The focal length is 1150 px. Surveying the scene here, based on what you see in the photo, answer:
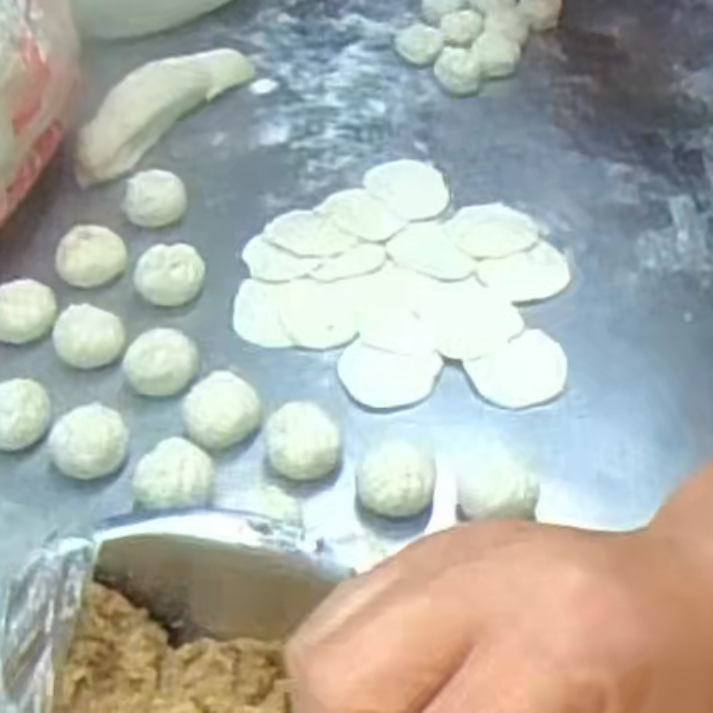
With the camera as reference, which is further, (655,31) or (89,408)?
(655,31)

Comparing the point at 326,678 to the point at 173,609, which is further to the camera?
the point at 173,609

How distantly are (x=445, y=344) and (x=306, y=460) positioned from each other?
0.126 meters

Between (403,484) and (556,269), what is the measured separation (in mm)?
209

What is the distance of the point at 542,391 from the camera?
2.208 ft

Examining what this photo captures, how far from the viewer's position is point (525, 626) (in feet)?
0.726

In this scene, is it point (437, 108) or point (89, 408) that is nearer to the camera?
point (89, 408)

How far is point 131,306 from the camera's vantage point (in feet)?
2.317

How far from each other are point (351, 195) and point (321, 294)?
3.90 inches

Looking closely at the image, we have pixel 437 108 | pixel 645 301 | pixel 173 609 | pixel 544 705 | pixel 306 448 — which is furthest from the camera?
pixel 437 108

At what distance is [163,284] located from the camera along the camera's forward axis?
71.2 centimetres

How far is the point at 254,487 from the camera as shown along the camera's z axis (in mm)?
628

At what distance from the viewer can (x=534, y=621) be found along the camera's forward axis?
22.1cm

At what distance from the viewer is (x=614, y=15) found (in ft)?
3.120

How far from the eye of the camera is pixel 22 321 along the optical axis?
695 mm

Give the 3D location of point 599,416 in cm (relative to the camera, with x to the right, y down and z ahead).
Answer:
(13.9, 3.4, 65.7)

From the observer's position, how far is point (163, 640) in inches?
19.67

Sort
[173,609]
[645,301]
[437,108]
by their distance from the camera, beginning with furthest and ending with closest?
[437,108], [645,301], [173,609]

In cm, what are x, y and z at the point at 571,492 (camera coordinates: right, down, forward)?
(11.5, 7.3, 61.7)

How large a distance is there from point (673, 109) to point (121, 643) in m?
0.588

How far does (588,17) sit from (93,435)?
1.840 ft

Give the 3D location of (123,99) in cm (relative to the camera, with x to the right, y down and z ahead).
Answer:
(-16.7, -18.4, 81.8)

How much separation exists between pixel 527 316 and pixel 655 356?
8.0cm
